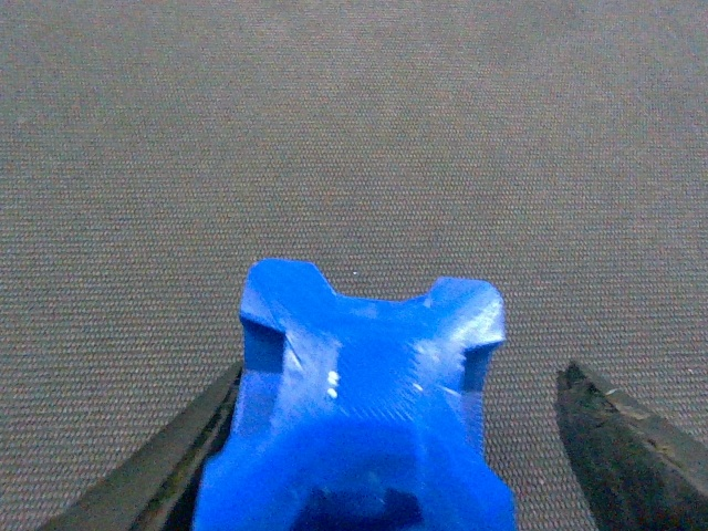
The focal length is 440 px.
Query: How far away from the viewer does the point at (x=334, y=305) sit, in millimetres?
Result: Around 76 mm.
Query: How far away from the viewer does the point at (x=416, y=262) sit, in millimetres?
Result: Around 166 mm.
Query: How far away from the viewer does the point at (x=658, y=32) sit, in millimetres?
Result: Around 245 mm.
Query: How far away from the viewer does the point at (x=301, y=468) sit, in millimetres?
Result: Around 63 mm.
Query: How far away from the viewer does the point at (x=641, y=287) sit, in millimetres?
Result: Around 166 mm.
